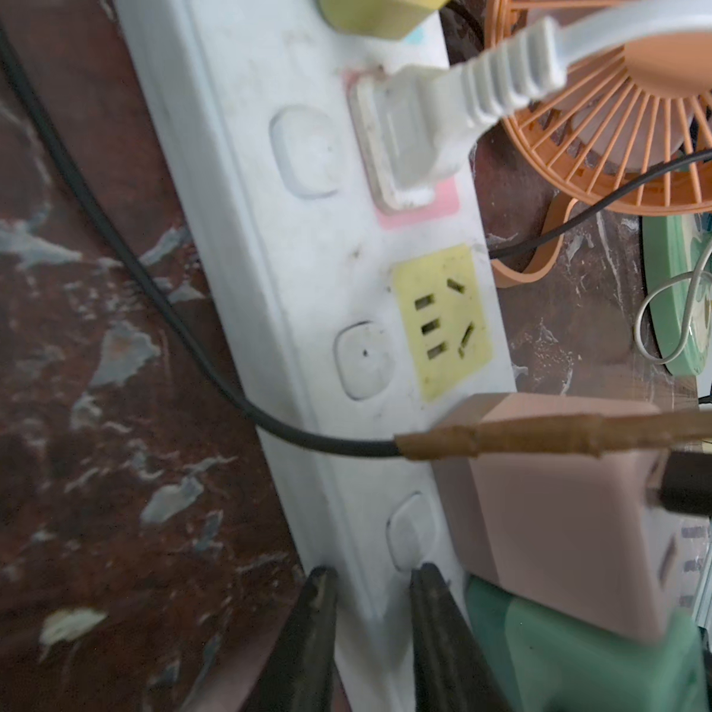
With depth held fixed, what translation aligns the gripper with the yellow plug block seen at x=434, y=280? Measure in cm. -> 1.7 cm right and 5.6 cm up, then it's aligned.
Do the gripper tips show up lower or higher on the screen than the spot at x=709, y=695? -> In the image, the gripper tips appear higher than the spot at x=709, y=695.
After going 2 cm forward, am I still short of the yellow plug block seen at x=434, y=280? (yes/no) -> Yes.
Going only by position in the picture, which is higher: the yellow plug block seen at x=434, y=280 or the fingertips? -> The yellow plug block seen at x=434, y=280 is higher in the picture.
